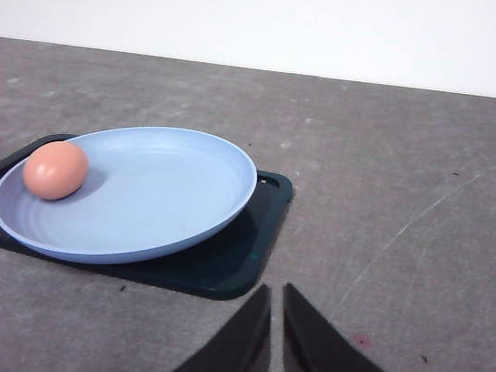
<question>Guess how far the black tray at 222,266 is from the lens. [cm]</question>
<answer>29.3</answer>
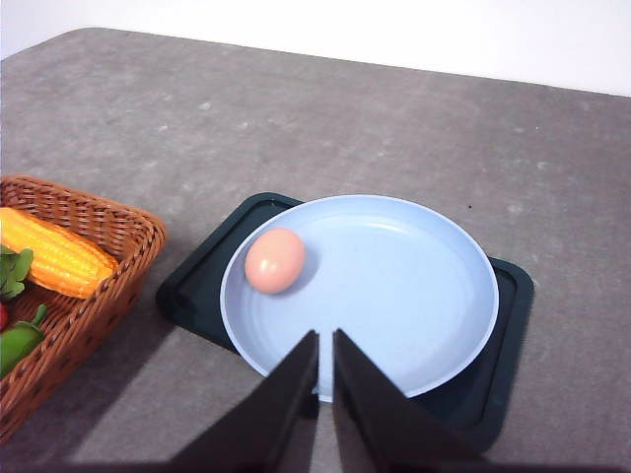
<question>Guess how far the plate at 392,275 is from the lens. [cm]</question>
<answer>35.8</answer>
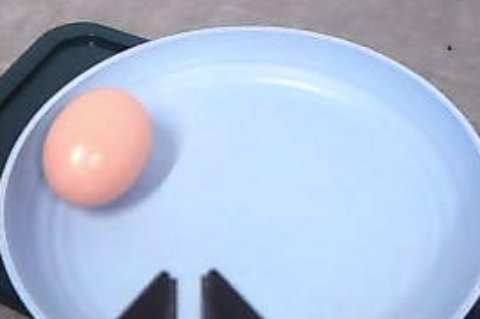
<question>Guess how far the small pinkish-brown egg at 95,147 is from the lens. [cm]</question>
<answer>33.0</answer>
